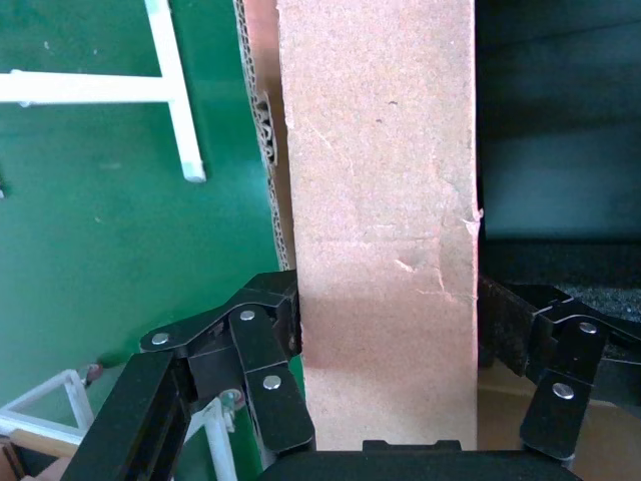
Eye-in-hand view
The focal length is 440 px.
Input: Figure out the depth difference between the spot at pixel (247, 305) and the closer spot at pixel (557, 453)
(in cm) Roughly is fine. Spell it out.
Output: six centimetres
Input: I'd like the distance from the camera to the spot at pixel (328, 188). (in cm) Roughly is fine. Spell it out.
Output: thirteen centimetres
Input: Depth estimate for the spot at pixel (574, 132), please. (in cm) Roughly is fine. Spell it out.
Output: thirty-four centimetres
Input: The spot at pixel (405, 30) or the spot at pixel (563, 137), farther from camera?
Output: the spot at pixel (563, 137)
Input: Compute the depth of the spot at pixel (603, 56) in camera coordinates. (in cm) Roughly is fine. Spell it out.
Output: thirty-two centimetres
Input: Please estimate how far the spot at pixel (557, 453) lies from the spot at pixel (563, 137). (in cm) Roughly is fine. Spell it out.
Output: thirty-four centimetres
